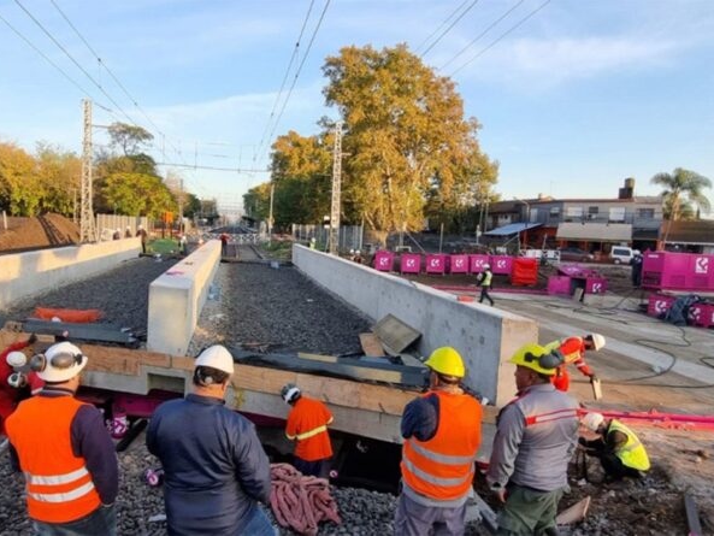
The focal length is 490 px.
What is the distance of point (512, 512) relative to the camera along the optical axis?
11.8ft

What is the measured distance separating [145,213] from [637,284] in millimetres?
49755

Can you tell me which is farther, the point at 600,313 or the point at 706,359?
the point at 600,313

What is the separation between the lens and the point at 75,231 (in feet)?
137

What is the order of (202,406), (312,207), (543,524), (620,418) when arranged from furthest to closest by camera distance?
1. (312,207)
2. (620,418)
3. (543,524)
4. (202,406)

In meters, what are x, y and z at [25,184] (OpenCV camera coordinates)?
(-35.47, -8.90, 51.28)

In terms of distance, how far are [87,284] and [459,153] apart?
28.8 meters

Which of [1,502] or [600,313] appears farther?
[600,313]

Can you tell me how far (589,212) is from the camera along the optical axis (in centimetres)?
6054

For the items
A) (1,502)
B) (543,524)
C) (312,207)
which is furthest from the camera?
(312,207)

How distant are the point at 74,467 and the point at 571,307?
1904 cm

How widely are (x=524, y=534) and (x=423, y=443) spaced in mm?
1147

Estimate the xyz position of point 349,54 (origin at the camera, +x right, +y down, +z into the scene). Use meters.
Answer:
(-0.57, -15.95, 36.78)

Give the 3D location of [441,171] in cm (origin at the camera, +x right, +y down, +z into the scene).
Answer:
(633, -729, 3743)

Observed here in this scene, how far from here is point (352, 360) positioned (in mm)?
7346

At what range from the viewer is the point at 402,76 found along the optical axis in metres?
36.4

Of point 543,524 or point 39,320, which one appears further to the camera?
point 39,320

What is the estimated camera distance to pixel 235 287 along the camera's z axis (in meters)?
17.1

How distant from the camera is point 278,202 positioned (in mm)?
62095

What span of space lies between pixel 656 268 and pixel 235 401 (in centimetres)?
2184

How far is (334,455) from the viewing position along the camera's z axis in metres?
6.56

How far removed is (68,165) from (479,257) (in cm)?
5026

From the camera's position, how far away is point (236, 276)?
20753 mm
